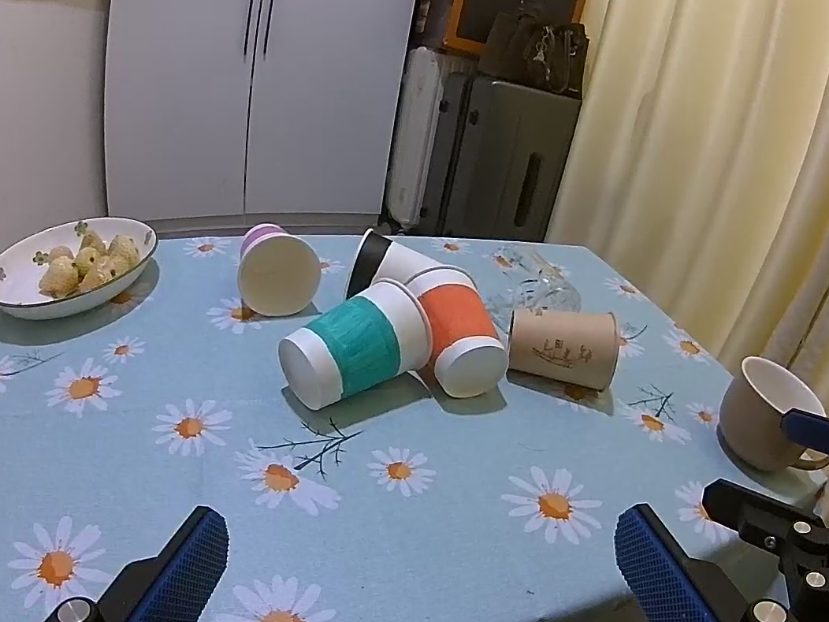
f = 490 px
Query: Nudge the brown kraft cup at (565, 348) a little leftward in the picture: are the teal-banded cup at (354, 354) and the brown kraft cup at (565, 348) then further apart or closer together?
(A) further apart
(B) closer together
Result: B
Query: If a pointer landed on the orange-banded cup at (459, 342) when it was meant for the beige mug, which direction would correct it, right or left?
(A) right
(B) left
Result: A
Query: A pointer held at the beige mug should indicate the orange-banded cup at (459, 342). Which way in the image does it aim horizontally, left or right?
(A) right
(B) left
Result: B
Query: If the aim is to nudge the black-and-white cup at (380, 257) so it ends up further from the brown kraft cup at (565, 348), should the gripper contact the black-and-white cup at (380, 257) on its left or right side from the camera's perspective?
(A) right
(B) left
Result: A
